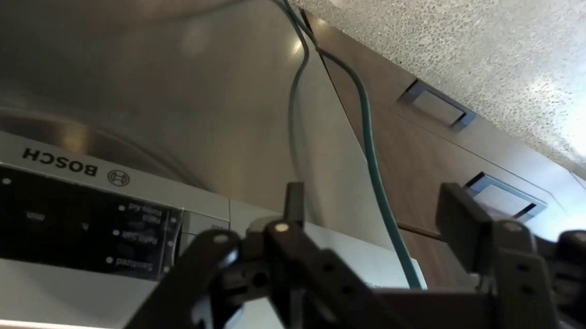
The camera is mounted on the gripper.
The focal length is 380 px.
> Can you tell how far the black display at pixel x=64, y=217 is from the camera (cm)?
19 centimeters, roughly.
> Where along the depth axis is point x=364, y=316, counting from the camera (cm)?
Looks like 8 centimeters.
> Looking at this photo, what's the depth of point x=161, y=142 (cm)?
Its depth is about 28 centimeters.
> Pick the nearer of point x=447, y=304 and point x=348, y=94.
Point x=447, y=304 is in front.
> How far off is point x=444, y=221 from whoever took this picture (cm)?
Estimated at 16 centimeters.
> Give me the depth of point x=182, y=79. Report lengths in cm.
The depth is 35 centimeters.
